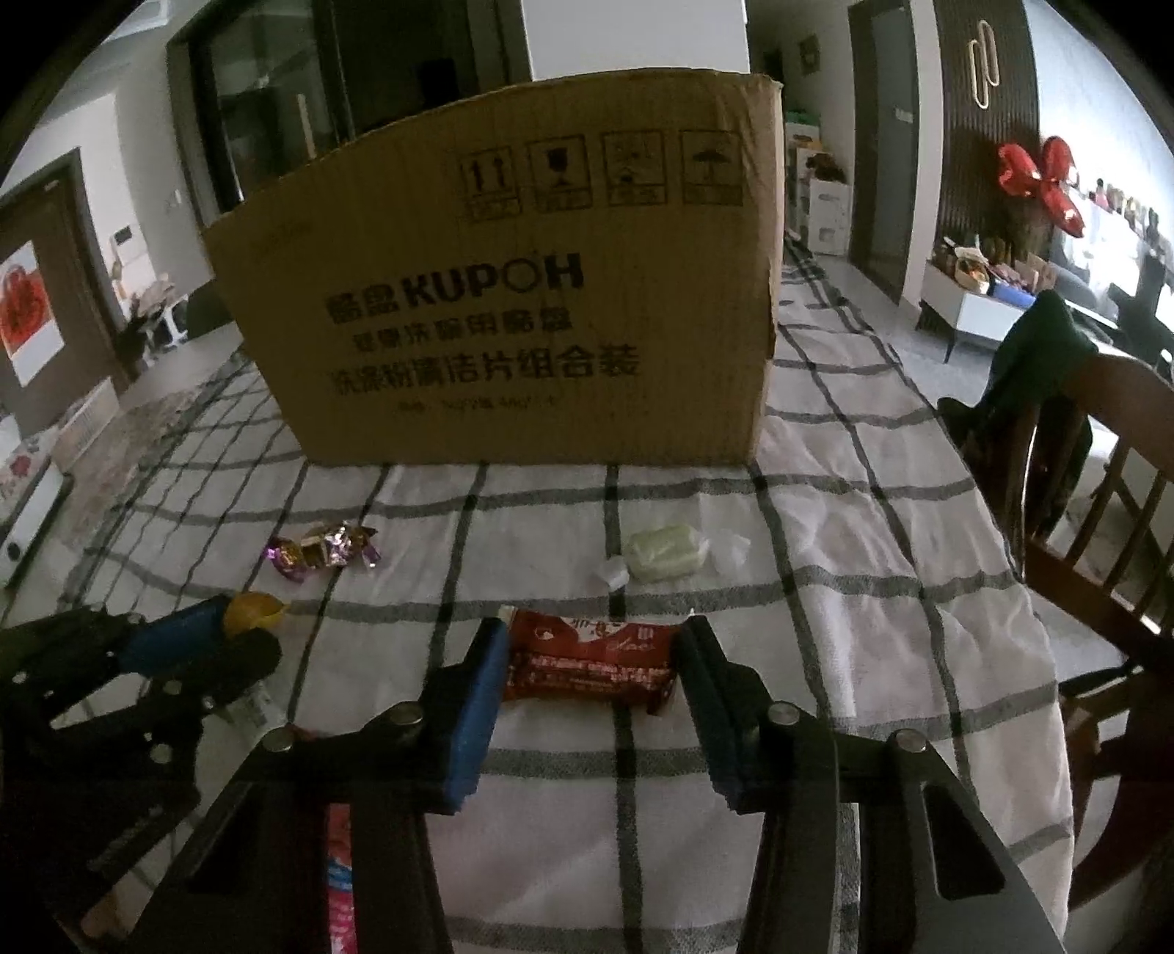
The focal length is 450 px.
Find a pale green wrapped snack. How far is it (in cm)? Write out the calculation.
Location: (664, 553)
Endpoints: (623, 561), (708, 544)
Apparent size = √((708 - 623)² + (561 - 544)²) = 87 px
Actual size ≈ 3.0 cm
Depth = focal length · actual size / apparent size = 450 · 3.0 / 87 = 15.5 cm
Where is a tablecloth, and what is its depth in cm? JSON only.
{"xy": [880, 587], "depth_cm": 13.4}
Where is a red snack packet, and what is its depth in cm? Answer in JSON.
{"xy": [587, 660], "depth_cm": 11.7}
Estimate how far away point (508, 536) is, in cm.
17.4
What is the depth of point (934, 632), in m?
0.117
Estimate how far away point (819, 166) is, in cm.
236.9
